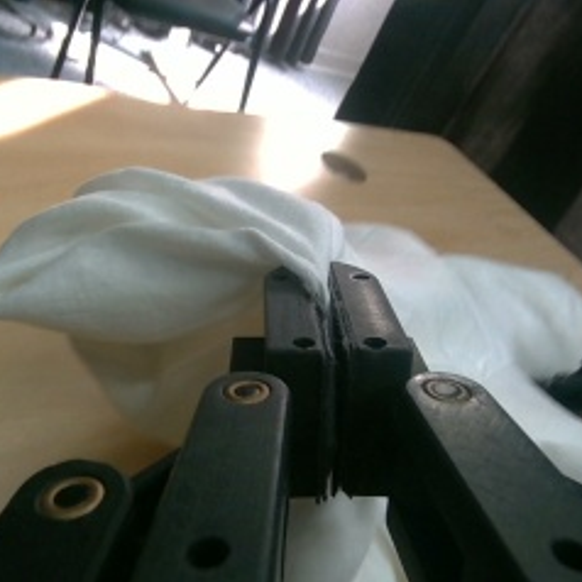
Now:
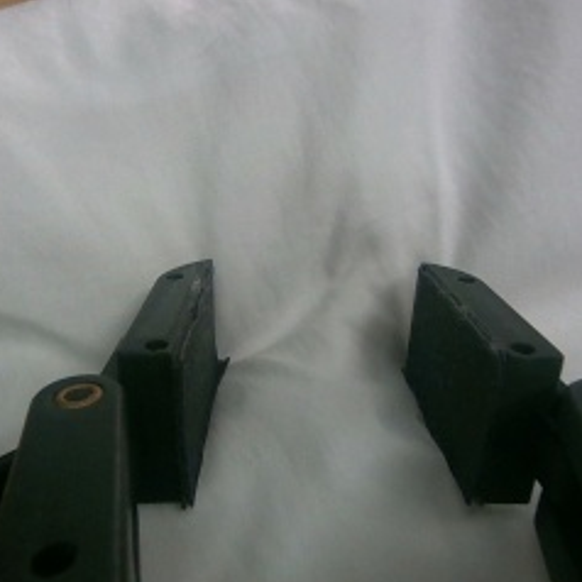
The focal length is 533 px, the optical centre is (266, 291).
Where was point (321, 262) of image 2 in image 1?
hidden
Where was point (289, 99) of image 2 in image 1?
[384, 255]
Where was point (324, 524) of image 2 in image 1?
hidden
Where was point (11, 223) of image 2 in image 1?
hidden
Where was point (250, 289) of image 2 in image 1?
hidden
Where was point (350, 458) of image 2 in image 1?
hidden
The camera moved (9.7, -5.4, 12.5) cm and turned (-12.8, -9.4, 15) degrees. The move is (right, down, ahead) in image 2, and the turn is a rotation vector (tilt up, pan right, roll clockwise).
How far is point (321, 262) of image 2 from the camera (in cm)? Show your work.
Match in image 1: hidden, so can't triangulate
Estimated depth: about 15.2 cm
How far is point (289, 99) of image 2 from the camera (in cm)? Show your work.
Match in image 1: (384, 255)
Lens distortion: small
Without the rotation = (384, 255) rotated by (12.8, 9.4, -15) degrees = (456, 82)
Shift in x = 456 - 289 = 167 px
Pixels from centre = 456 - 266 = 190 px
Depth = (focal length * move right - pixels from centre * move ahead) / shift = (533 * 9.7 - 190 * 12.5) / 167 = (5170.1 - 2375) / 167 = 2795.1 / 167 = 16.7 cm
